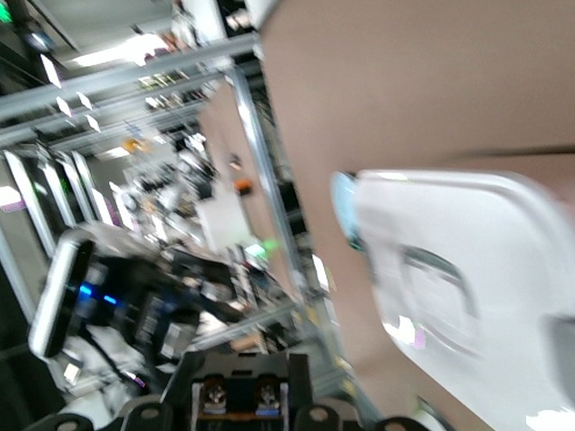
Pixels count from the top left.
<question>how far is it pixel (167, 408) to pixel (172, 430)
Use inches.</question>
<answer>0.3 inches</answer>
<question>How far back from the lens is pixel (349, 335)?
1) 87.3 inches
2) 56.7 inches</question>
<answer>2) 56.7 inches</answer>
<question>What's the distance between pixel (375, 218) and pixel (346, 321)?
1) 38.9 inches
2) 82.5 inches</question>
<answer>1) 38.9 inches</answer>
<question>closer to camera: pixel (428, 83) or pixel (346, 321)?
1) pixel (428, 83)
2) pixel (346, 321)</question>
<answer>1) pixel (428, 83)</answer>
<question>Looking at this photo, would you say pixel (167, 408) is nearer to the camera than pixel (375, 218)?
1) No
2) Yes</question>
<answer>2) Yes</answer>
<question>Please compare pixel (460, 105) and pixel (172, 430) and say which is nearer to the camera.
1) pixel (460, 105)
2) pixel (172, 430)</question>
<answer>2) pixel (172, 430)</answer>
